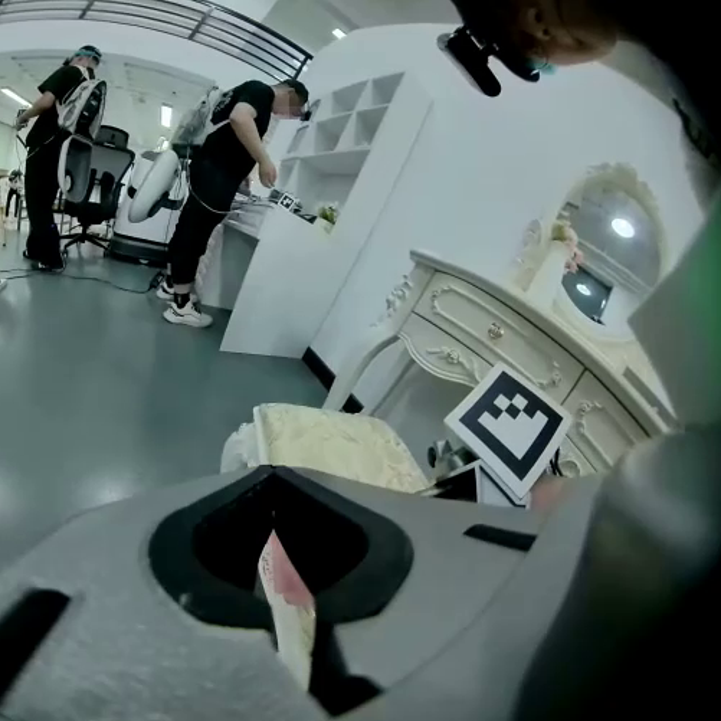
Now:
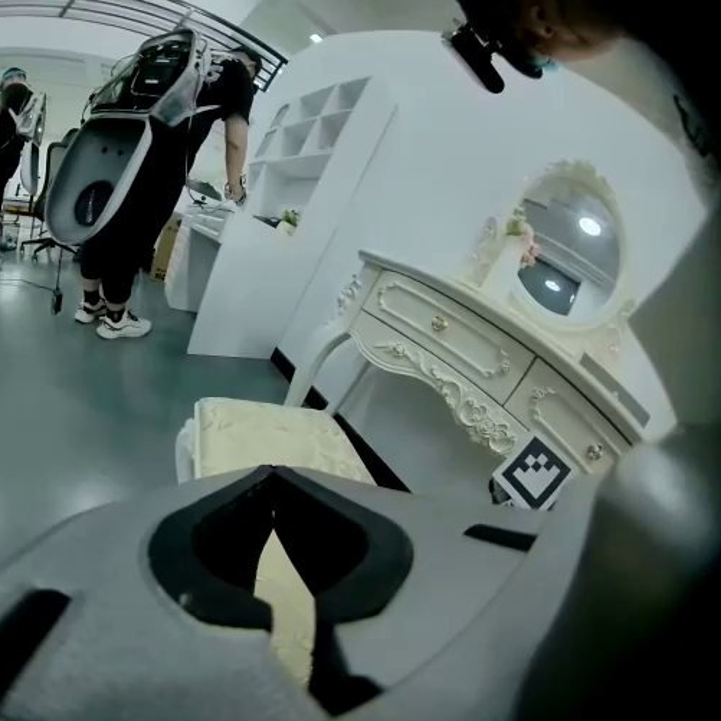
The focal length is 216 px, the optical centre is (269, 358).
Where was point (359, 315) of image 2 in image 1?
[409, 318]
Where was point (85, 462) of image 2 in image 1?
[119, 461]
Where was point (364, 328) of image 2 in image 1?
[416, 332]
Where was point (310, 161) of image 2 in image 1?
[346, 157]
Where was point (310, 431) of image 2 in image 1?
[375, 441]
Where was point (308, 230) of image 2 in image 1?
[346, 228]
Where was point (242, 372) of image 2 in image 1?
[275, 371]
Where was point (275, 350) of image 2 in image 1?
[307, 349]
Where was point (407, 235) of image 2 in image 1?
[450, 235]
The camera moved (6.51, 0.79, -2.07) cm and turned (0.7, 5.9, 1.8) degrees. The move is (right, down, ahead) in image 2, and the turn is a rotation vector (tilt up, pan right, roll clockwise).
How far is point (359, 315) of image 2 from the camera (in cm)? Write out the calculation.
In image 1: (409, 318)
Lens distortion: too large to triangulate
Estimated depth ~ 56.4 cm
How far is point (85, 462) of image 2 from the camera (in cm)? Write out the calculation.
In image 1: (119, 461)
Lens distortion: too large to triangulate
Estimated depth ~ 46.7 cm
